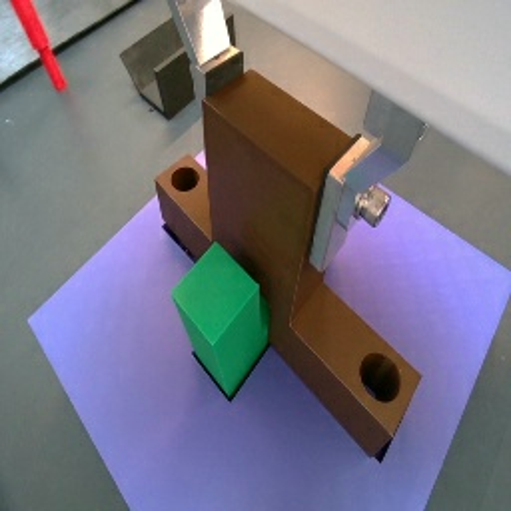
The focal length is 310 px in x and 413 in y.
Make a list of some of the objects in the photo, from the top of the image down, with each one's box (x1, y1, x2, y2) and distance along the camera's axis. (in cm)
- red marker: [12, 0, 68, 90]; 36.3 cm
- gray metal bracket: [120, 14, 236, 120]; 40.8 cm
- purple square sheet: [30, 198, 511, 511]; 19.9 cm
- green block: [172, 244, 267, 397]; 14.0 cm

